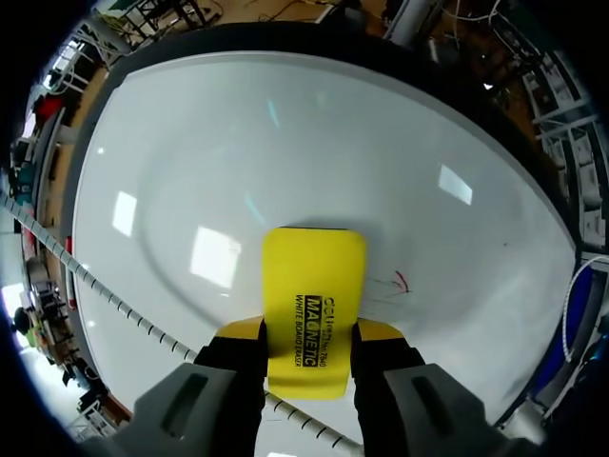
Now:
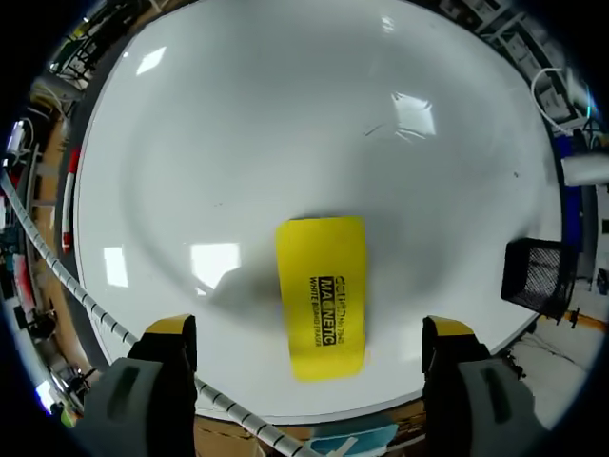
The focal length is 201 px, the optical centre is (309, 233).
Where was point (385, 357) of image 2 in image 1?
out of view
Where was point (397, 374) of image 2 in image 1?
out of view
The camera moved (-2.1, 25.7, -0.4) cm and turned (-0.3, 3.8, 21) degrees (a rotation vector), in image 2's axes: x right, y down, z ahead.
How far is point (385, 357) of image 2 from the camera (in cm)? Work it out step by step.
In image 1: out of view, so can't triangulate
Depth ~ 14.0 cm
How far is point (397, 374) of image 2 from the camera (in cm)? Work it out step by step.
In image 1: out of view, so can't triangulate
Depth ~ 14.3 cm
